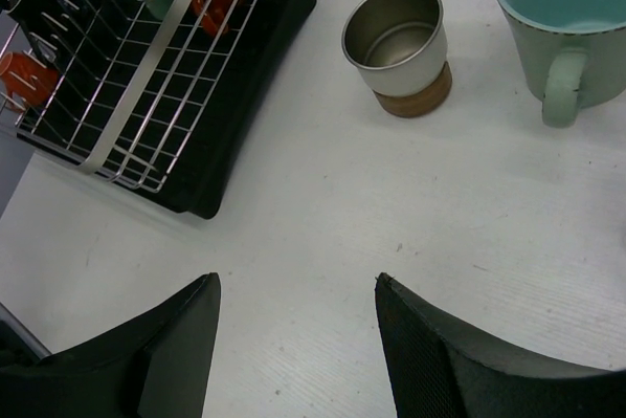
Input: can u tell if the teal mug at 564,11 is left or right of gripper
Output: My answer: right.
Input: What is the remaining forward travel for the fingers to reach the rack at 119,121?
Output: About 19.6 cm, forward only.
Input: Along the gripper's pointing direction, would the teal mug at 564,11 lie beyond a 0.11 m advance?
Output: yes
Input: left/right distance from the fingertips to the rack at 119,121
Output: Close to 14.6 cm left.
